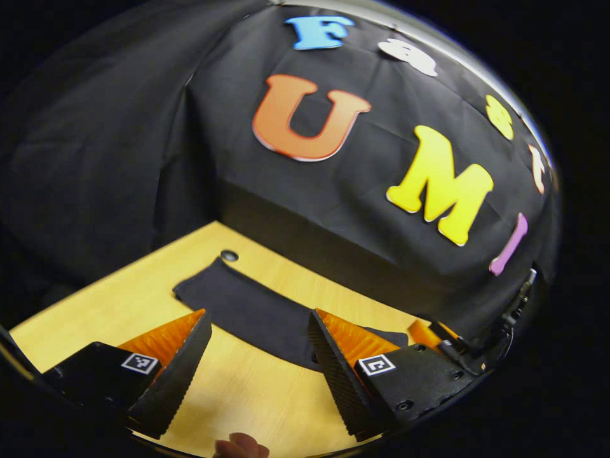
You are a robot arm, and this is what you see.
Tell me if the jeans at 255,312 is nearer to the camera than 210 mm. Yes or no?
no
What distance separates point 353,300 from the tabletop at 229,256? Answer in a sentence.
The distance from point 353,300 to the tabletop at 229,256 is 470 mm.
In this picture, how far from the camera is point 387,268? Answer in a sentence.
The camera sees point 387,268 at a depth of 643 mm.
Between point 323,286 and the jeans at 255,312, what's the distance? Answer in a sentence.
The distance of point 323,286 from the jeans at 255,312 is about 307 mm.
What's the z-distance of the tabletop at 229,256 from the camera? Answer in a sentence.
The z-distance from the camera to the tabletop at 229,256 is 559 mm.
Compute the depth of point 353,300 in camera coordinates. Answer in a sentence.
Looking through the camera, point 353,300 is about 688 mm away.
